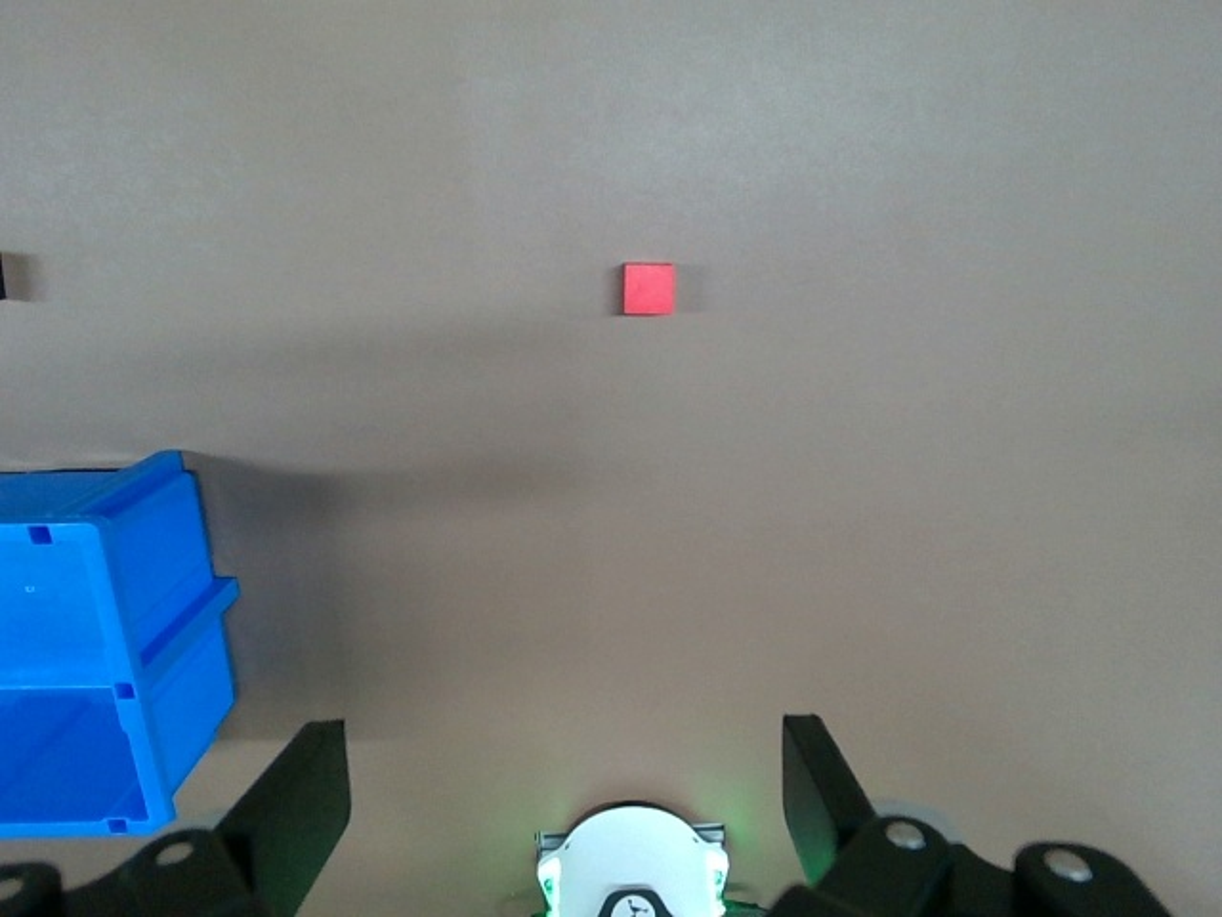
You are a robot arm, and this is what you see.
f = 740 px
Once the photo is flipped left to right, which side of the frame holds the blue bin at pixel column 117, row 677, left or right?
Right.

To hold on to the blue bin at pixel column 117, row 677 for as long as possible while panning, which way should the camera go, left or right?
Left.

